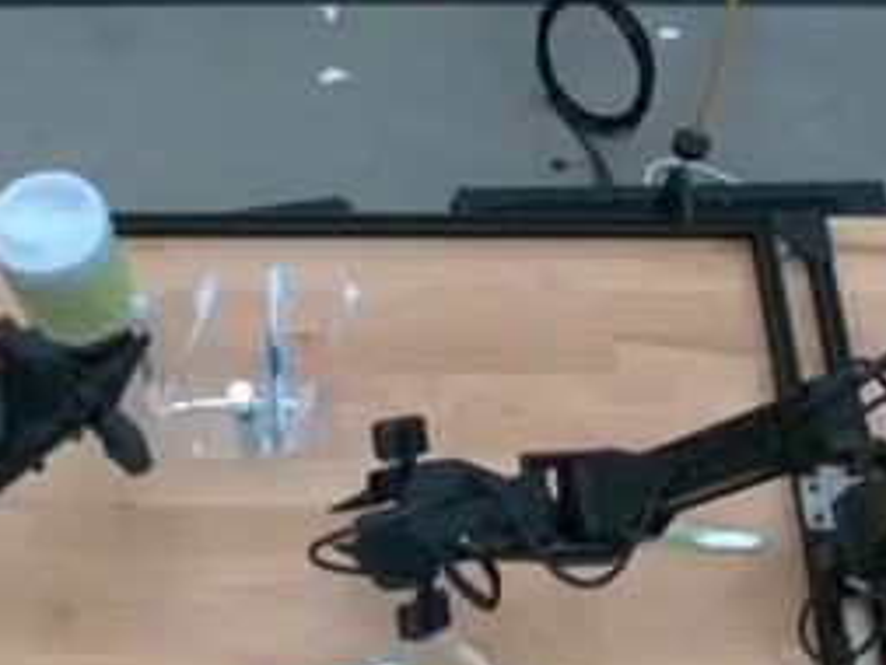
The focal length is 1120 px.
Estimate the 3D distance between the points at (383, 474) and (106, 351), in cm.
25.6
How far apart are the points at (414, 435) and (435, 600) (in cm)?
13.6
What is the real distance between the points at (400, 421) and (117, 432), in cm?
22.2
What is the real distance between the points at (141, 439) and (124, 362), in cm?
8.9
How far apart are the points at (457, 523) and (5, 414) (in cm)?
37.1
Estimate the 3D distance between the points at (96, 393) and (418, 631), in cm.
32.1
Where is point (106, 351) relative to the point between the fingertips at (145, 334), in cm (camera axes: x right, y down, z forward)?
-2.9, 1.6, -2.3
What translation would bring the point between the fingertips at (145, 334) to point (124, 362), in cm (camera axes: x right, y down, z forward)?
-1.2, 2.5, -3.0
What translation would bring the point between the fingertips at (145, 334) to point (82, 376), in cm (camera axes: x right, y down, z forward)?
-5.0, 3.7, -2.2
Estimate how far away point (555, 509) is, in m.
0.799
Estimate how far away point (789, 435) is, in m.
0.702
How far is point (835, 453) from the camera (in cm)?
68.2
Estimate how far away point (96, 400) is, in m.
0.901
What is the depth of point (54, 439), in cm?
89.9
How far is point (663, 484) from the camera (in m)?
0.764
